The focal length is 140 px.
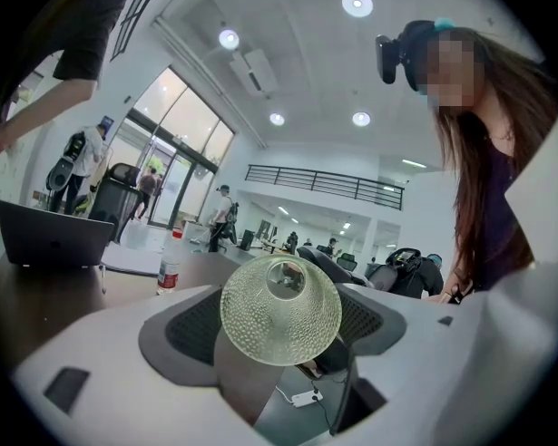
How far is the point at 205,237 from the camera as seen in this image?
3.988 m

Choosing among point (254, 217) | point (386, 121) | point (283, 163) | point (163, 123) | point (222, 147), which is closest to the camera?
point (163, 123)

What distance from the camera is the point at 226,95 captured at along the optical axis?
10.032 ft

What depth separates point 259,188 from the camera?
5.072 m

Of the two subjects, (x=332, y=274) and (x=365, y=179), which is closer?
(x=332, y=274)

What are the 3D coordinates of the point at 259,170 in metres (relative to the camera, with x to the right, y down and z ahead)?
(-0.761, -2.094, 5.243)

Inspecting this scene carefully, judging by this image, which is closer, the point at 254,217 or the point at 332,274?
the point at 332,274

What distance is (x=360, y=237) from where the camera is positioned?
4.686 meters

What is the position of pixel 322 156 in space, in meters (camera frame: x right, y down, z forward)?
(1.589, -2.417, 4.552)

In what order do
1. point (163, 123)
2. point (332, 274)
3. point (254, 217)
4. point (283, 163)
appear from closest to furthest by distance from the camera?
point (332, 274) < point (163, 123) < point (283, 163) < point (254, 217)

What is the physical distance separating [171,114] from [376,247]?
7811mm

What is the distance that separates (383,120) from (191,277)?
5.193 m

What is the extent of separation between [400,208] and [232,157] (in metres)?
5.952

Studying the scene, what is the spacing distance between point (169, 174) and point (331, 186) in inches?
194.67

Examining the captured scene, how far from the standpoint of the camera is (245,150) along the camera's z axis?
4.997m

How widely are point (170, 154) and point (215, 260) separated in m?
3.898

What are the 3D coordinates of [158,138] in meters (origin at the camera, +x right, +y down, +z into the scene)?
(-3.105, -2.164, 2.464)

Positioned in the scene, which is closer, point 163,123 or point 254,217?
point 163,123

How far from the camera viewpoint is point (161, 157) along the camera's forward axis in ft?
8.947

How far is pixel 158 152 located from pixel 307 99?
4.482 meters

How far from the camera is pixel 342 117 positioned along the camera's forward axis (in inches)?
132.80

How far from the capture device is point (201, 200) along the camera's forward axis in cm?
427.9

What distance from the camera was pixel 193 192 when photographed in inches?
154.94
